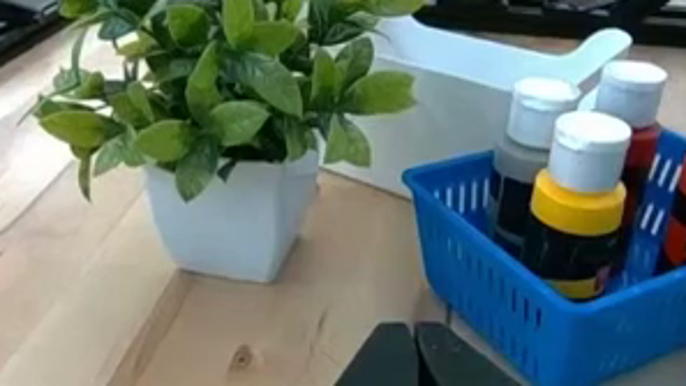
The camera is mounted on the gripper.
**depth from camera for the point at 539,119
Use inches. A rough figure will do.**
Approx. 12 in.

**In three-dimensional space, how far apart are the point at 539,119 and the point at 421,135 in inches? A rough figure will do.**
Approx. 4 in.

**Looking at this photo, is the point at 40,303 or the point at 421,135 farther from where the picture was taken?**
The point at 421,135.

**Q: distance between the point at 158,299 and the point at 68,220 in inches? A rough figure will do.**
Approx. 4 in.

**Find out if the point at 158,299 is farther than 30 in from the camera**
No.

**Length of the straight line joining the point at 40,303 and the point at 504,359 in inches? A rough figure will do.**
Approx. 8 in.

**Where along the depth axis is the point at 504,359, counting from the camera in inches? A rough figure will do.**
Approx. 12 in.

**Work out how far the point at 68,220 is from the camera's viewpoint. Use inches. A rough figure will do.**
Approx. 16 in.

